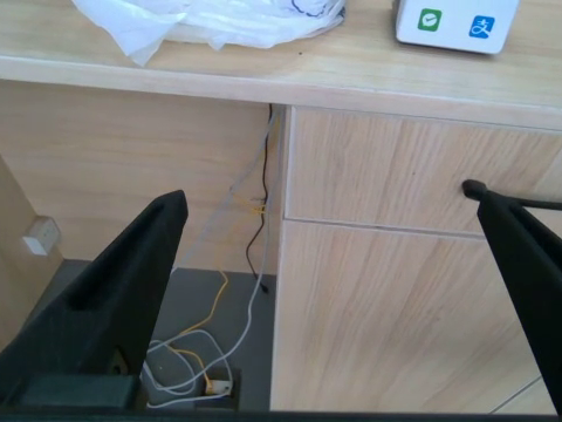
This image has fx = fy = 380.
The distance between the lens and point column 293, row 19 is 33.0 centimeters.
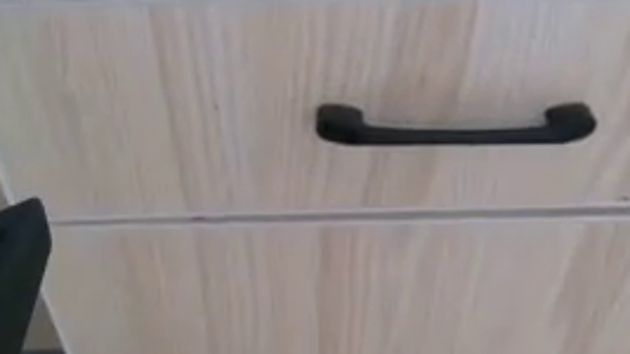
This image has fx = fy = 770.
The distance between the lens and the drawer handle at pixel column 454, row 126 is 36.4 centimeters.
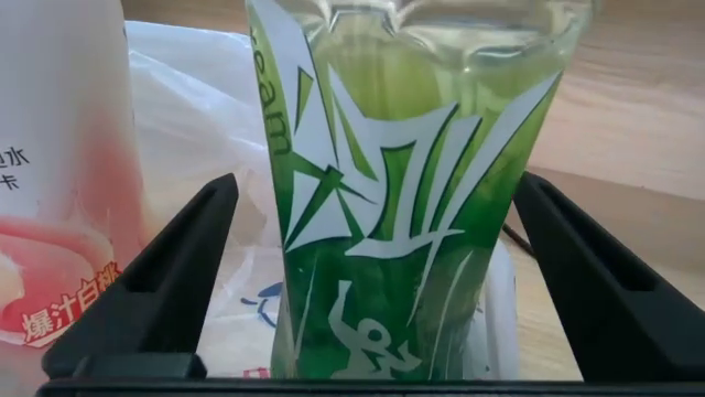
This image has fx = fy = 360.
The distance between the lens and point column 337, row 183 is 7.2 centimeters.
